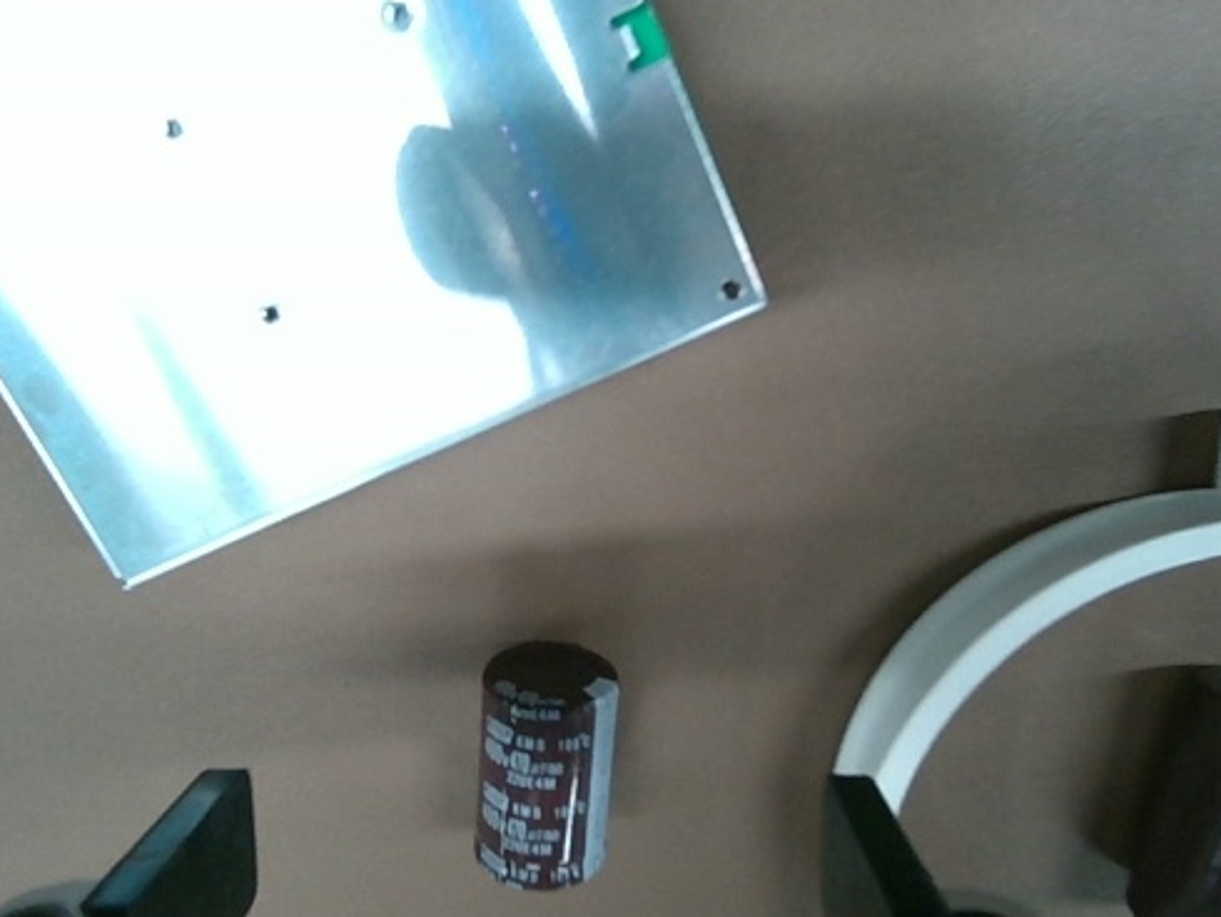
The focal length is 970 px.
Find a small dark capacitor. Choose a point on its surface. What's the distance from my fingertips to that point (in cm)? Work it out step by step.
Where the fingertips would meet: at (537, 826), depth ≈ 16.4 cm
Small dark capacitor: at (544, 766), depth ≈ 20.1 cm
Forward = object depth - fingertip depth = 20.1 - 16.4 = 3.7 cm
Right of the fingertips ≈ -0.1 cm
Down from the fingertips ≈ 0.1 cm
Distance = √(forward² + right² + down²) = √(3.7² + (-0.1)² + 0.1²) = 3.7 cm
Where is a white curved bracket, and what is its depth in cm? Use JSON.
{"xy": [1040, 584], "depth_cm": 19.8}
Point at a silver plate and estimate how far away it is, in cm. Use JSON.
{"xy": [292, 190], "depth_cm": 16.0}
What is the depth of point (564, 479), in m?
0.214
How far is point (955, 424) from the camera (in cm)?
21.0
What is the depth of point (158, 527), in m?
0.175
